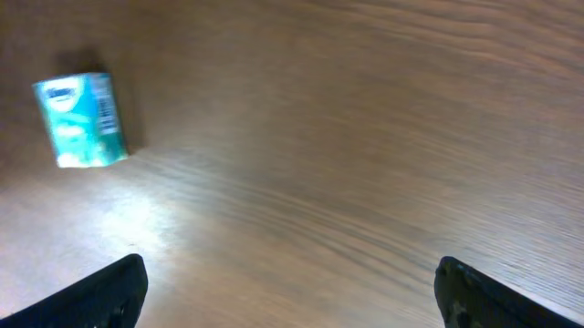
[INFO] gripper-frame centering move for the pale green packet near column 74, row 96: Left: 17.2 cm, up: 2.3 cm.
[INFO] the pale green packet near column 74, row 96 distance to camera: 23.3 cm.
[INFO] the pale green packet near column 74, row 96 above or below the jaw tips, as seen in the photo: Above.
